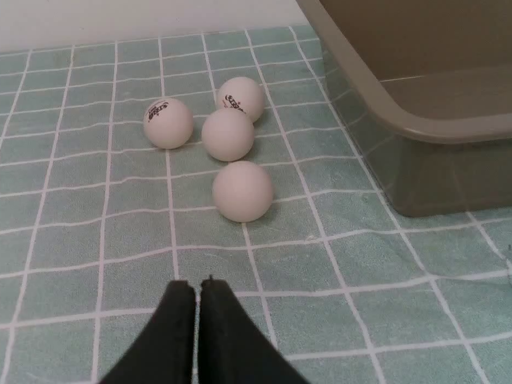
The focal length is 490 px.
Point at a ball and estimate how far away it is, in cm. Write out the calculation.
Location: (243, 188)
Endpoints: (233, 162), (252, 220)
Size in the image = sqrt((252 - 233)^2 + (220 - 162)^2) = 61 px
Actual size ≈ 4.0 cm
Distance from the camera = focal length * actual size / size in the image = 490 * 4.0 / 61 = 32.1 cm
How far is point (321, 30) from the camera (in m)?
0.304
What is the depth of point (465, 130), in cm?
23.8
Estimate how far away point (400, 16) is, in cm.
40.9
